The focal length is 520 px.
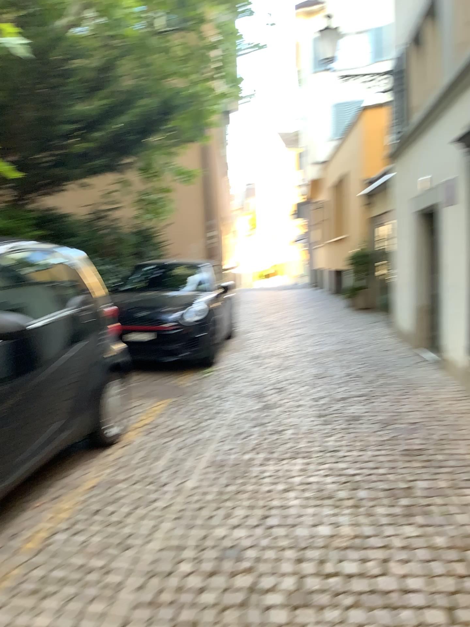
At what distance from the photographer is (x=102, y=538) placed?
2.62 meters

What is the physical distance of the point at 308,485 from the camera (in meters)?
3.08

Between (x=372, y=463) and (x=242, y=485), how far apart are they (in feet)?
2.82

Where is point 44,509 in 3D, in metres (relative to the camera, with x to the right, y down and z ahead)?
(-1.07, 1.14, 2.93)

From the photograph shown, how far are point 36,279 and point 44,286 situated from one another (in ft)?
0.23

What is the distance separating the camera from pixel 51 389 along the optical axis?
312cm

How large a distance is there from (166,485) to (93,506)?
18.4 inches

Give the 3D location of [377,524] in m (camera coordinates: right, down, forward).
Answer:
(0.70, 1.07, 2.56)

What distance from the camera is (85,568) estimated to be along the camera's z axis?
7.75ft

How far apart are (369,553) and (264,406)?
2.52 m

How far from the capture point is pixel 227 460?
3.56 meters

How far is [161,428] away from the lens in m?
4.32

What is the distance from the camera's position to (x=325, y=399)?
492cm

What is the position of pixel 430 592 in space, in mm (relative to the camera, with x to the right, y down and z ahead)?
(775, 1126, 2053)

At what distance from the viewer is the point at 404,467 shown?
323 cm

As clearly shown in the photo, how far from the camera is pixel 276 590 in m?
2.12

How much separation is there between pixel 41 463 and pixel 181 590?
1.55 metres
